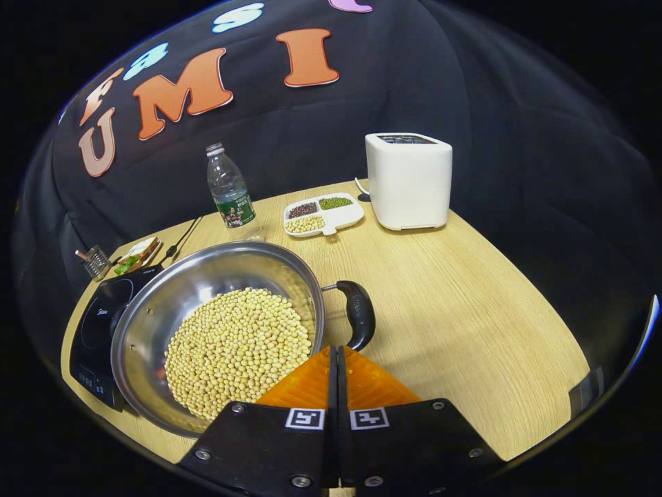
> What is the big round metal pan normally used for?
cooking food
> What's the depth of the white toaster-like box at (408, 181) in this frame? Report lengths in inches. Round it.
12 inches, roughly.
> Report the depth value at the wooden table at (478, 324). Report lengths in inches. Round it.
Roughly 7 inches.
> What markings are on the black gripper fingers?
Each finger has a small square black-and-white fiducial-style tag.
> From this vantage point, how far off is point (414, 178)? Report lengths in inches. Round it.
Point (414, 178) sits about 11 inches away.
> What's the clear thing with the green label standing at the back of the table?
a plastic bottle
